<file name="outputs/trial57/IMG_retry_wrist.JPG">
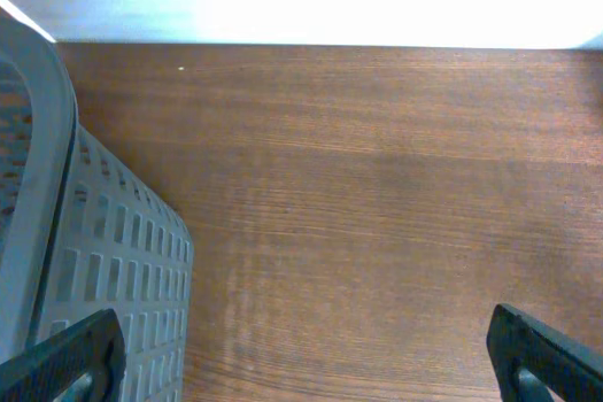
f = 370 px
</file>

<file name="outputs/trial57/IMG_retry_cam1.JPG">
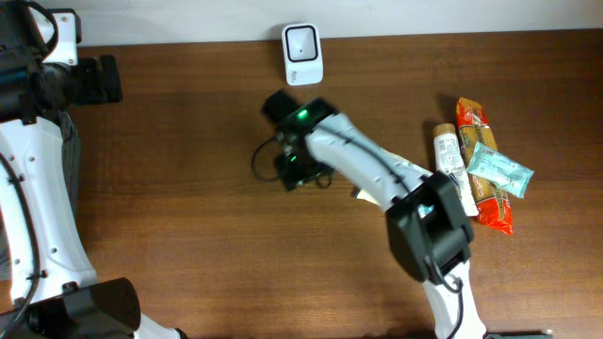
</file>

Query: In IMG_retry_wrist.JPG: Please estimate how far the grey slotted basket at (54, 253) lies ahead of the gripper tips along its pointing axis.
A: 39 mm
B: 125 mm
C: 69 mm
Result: C
